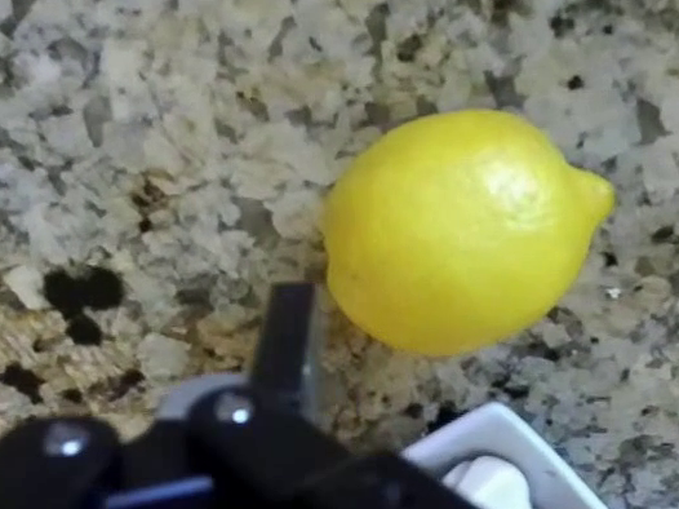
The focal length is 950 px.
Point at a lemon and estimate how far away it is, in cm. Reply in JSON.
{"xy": [464, 212], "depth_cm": 20.7}
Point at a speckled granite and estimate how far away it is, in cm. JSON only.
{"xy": [10, 25], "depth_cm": 23.2}
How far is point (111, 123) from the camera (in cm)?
24.6
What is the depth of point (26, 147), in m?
0.249
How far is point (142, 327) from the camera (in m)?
0.280
